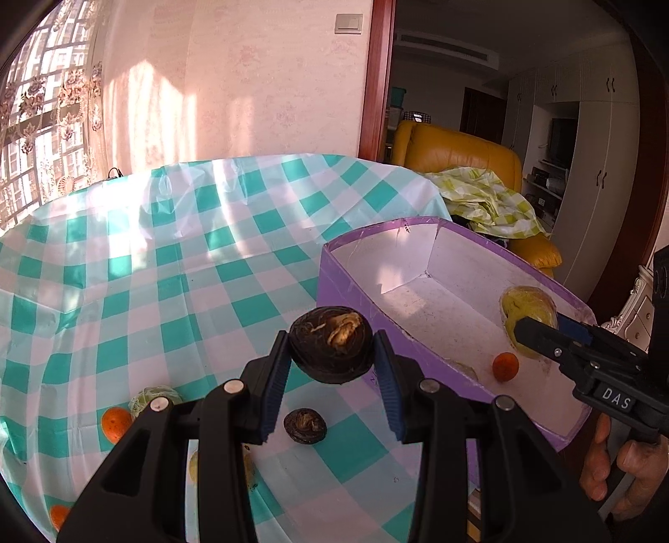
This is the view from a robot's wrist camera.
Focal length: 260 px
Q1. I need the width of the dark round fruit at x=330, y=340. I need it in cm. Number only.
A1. 3.6

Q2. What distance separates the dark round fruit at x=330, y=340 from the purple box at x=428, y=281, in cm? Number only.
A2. 37.5

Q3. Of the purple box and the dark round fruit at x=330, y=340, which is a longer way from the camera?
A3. purple box

